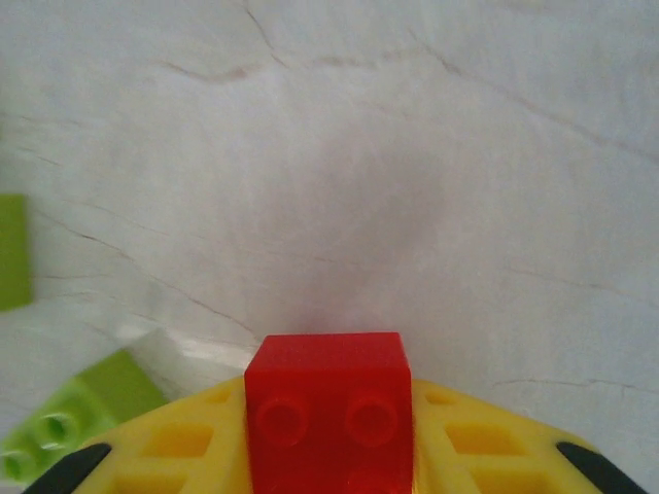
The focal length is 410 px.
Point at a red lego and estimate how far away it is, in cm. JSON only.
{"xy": [331, 395], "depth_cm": 7.7}
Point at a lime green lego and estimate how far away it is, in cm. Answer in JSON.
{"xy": [113, 391], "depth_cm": 10.1}
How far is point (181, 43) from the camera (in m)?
0.100
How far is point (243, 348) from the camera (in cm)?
10.8
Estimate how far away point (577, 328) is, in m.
0.096
